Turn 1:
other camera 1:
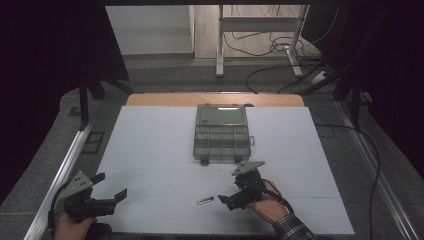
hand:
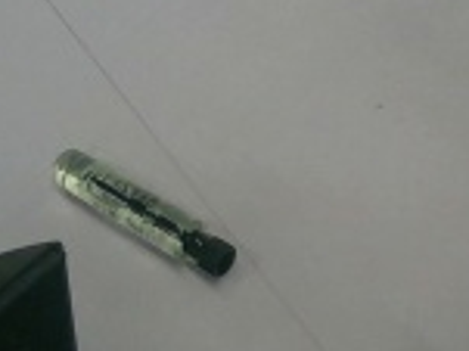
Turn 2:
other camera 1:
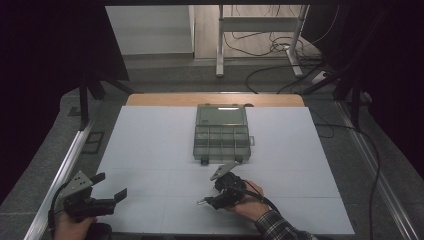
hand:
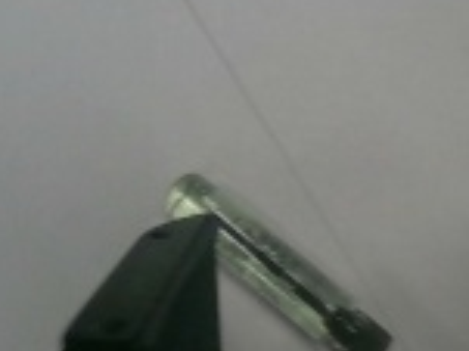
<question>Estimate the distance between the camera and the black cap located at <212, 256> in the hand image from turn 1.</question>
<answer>About 15.0 centimetres.</answer>
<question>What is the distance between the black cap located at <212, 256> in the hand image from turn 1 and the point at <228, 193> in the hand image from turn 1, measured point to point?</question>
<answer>About 2.1 centimetres.</answer>
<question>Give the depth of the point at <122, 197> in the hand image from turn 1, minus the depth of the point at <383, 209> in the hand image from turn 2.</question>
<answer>3.4 centimetres.</answer>
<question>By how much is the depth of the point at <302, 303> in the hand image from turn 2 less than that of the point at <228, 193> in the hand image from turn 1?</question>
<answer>4.5 centimetres.</answer>
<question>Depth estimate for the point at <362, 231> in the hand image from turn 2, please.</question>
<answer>About 13.1 centimetres.</answer>
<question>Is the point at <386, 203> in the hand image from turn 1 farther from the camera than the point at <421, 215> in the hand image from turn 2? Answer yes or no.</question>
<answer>Yes.</answer>
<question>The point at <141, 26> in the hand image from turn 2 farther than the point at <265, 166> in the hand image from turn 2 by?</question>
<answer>About 2.2 centimetres.</answer>
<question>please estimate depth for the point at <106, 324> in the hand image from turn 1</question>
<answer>About 15.9 centimetres.</answer>
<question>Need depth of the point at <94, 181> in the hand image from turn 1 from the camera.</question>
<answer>About 17.0 centimetres.</answer>
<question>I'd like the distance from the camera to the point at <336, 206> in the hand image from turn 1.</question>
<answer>About 15.7 centimetres.</answer>
